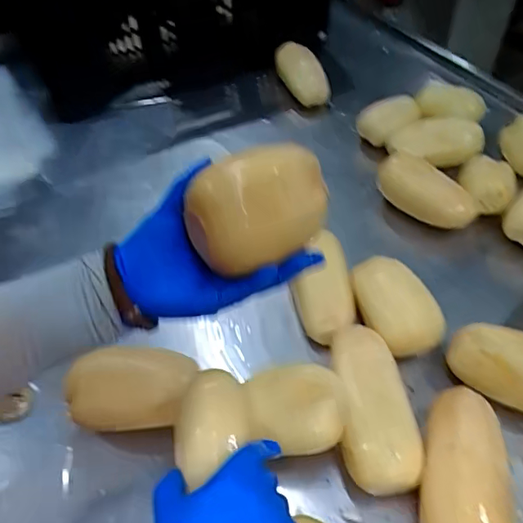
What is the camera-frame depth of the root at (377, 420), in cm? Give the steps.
Edges: (351, 325), (394, 494)
Actual size across the line of sight ≈ 17.8 cm
Size in the image = √((394 - 351)² + (494 - 325)²) = 174 px
Focal length ≈ 480 px
Distance from the camera = focal length × actual size / size in the image = 480 × 17.8 / 174 = 49.1 cm
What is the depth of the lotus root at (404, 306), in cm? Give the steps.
Edges: (361, 262), (430, 349)
Actual size across the line of sight ≈ 12.9 cm
Size in the image = √((430 - 361)² + (349 - 262)²) = 111 px
Distance from the camera = focal length × actual size / size in the image = 480 × 12.9 / 111 = 55.8 cm
